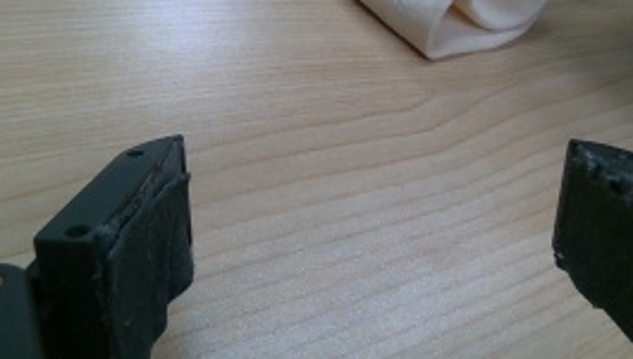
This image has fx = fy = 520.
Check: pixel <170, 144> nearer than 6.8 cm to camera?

no

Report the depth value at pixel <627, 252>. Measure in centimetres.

7.7 cm

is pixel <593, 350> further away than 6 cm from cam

yes

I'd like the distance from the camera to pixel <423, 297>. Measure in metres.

0.129 m

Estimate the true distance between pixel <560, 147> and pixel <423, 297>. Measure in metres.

0.084 m

